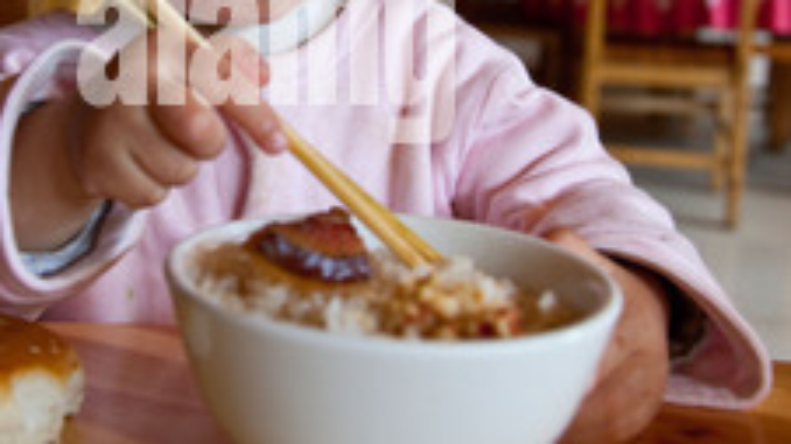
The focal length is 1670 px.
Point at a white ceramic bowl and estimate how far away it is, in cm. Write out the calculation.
Pixel: (397, 386)
Edges: (204, 396), (596, 365)
Apparent span = √((596 − 204)² + (396 − 365)²) = 393 px
Physical span ≈ 9.8 cm
Distance = focal length × physical span / apparent span = 1670 × 9.8 / 393 = 41.6 cm
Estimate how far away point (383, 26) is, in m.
0.72
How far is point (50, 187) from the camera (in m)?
0.54
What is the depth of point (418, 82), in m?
0.70
